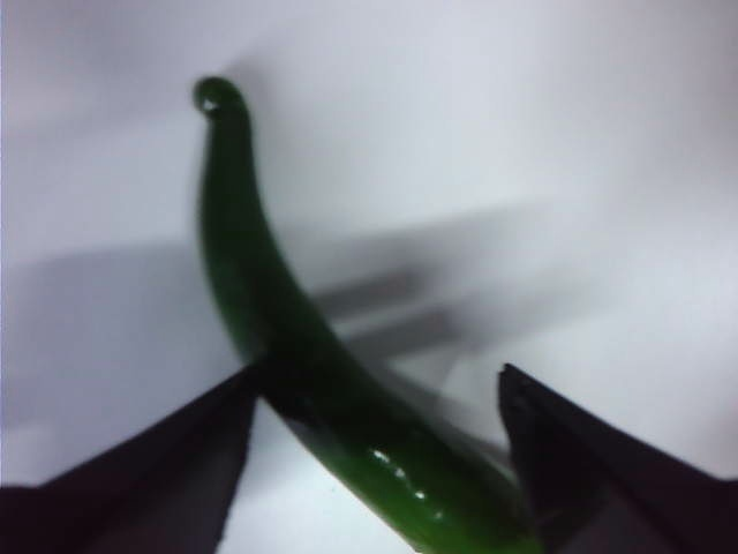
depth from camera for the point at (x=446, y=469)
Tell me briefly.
11.6 centimeters or so.
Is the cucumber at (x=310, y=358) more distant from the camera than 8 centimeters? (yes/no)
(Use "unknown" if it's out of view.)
yes
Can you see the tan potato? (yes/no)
no
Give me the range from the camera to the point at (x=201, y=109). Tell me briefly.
13.3 centimeters from the camera.
